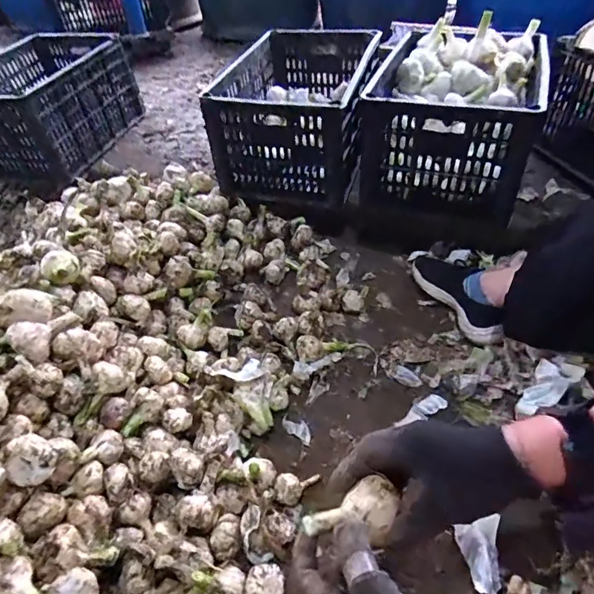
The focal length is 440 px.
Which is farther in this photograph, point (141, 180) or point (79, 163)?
point (79, 163)

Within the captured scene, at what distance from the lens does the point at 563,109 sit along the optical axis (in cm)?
95.1

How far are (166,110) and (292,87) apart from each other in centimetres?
45.9

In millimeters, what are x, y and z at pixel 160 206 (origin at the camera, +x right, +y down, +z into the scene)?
(-289, -190, 936)

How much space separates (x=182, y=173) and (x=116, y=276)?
359 millimetres

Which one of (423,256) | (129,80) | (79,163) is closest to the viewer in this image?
(423,256)

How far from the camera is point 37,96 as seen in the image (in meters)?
0.993

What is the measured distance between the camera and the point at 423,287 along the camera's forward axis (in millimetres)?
869

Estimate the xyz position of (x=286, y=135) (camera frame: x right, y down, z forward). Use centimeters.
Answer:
(-2.0, -32.1, 87.7)

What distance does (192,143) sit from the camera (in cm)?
121.1

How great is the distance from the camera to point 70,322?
2.038ft

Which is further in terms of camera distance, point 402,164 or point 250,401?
point 402,164

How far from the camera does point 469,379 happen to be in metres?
0.688

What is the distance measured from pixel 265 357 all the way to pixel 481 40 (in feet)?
2.485

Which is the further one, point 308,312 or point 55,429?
point 308,312

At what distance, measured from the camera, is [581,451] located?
1.033 ft

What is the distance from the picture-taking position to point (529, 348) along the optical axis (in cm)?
68.9

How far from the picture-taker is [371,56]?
1.052 m

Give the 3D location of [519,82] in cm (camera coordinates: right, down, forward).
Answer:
(44.6, -43.0, 88.0)

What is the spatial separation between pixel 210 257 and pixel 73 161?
0.573 meters

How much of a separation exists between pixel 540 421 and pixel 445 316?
1.660 ft

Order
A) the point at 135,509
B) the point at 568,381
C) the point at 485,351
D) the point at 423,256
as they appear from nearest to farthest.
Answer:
the point at 135,509, the point at 568,381, the point at 485,351, the point at 423,256

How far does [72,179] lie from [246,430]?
822 mm
